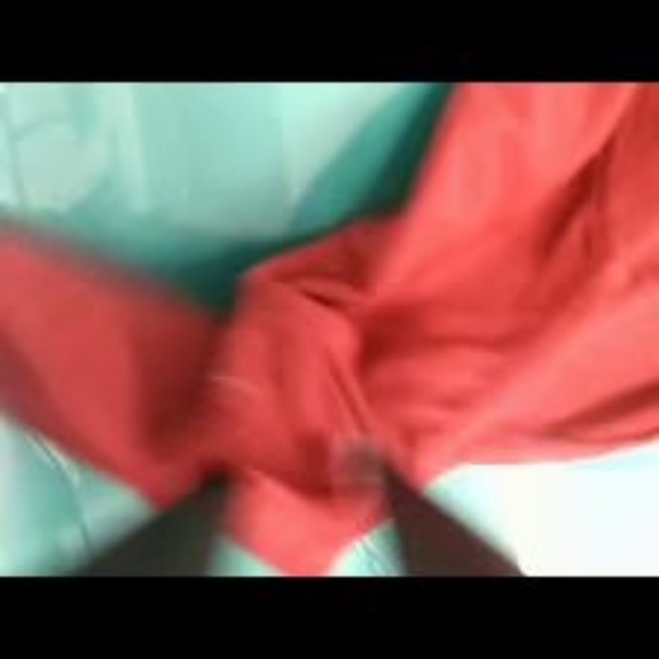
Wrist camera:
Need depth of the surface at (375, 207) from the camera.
I'd estimate 20.6 cm.
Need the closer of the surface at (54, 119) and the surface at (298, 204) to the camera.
Going with the surface at (54, 119).
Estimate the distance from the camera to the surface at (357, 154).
The surface at (357, 154) sits about 20.0 cm away.
